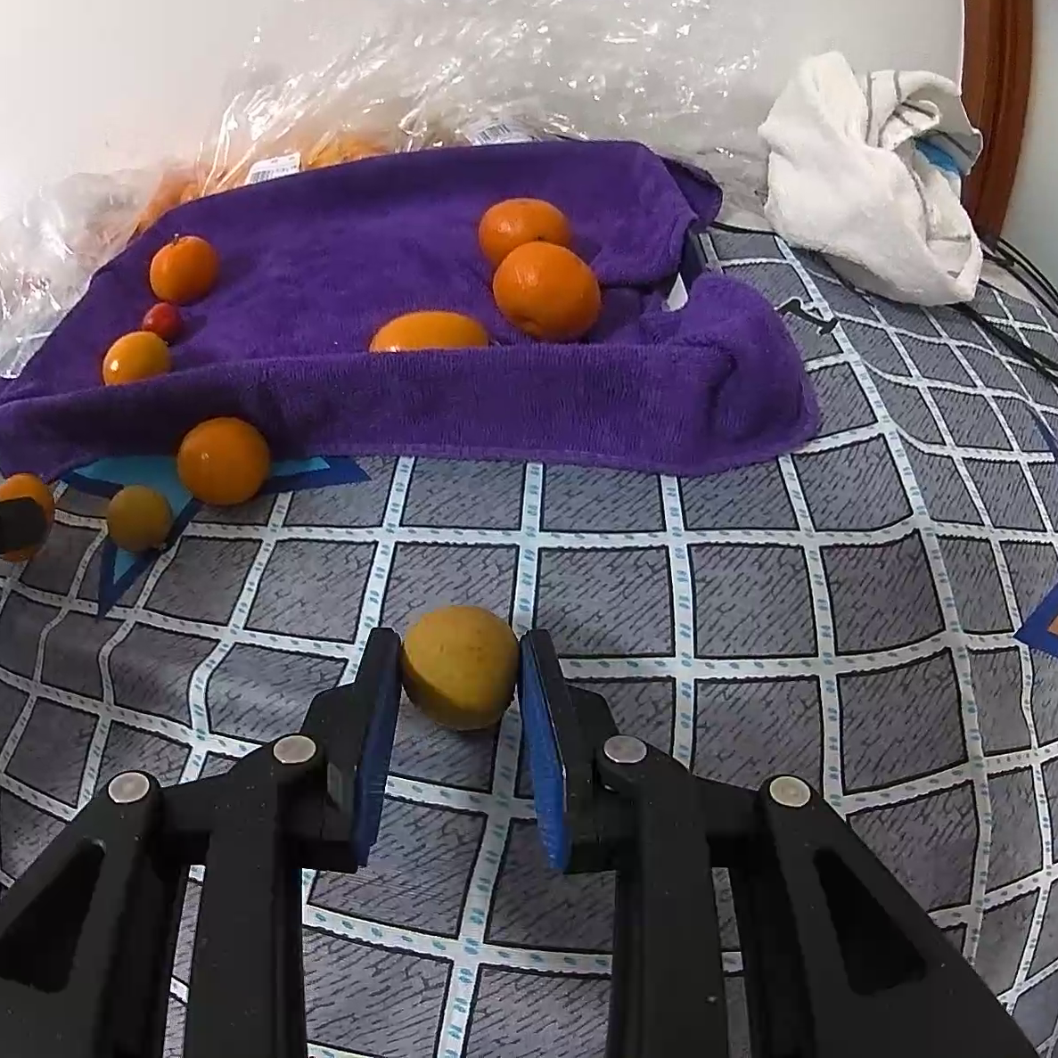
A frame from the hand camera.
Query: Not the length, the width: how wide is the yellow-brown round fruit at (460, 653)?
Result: 2.4 cm
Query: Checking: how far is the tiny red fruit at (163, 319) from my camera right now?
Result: 24.6 cm
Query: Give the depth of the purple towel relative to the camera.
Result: 28.1 cm
